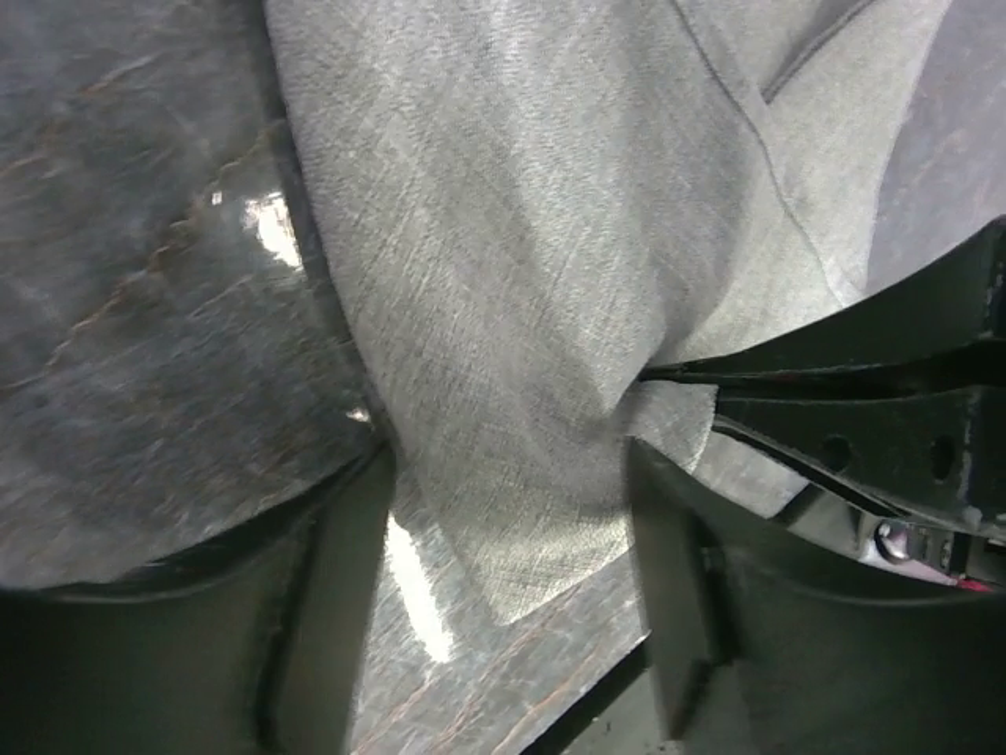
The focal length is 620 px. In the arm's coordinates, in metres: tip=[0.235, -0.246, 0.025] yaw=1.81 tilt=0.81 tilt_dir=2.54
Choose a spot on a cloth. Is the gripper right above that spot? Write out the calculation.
Cloth: pixel (571, 195)
Going straight down, the gripper lands at: (494, 450)
Error right in the picture ≈ 0.029 m
Error up in the picture ≈ 0.059 m
Picture right, in the arm's axes = (cos(yaw), sin(yaw)) = (cos(1.81), sin(1.81)) = (-0.237, 0.972)
Picture up, in the arm's axes = (-sin(yaw), cos(yaw)) = (-0.972, -0.237)
Move = error right × picture right + error up × picture up = 0.029 × (-0.237, 0.972) + 0.059 × (-0.972, -0.237) = (-0.064, 0.014) m
New position = tip + move = (0.235, -0.246) + (-0.064, 0.014) = (0.171, -0.232) m
Distance to move = √((-0.064)² + 0.014²) = 0.066 m
Lined up (within 0.02 m)? 0.066 ≥ 0.02, so no
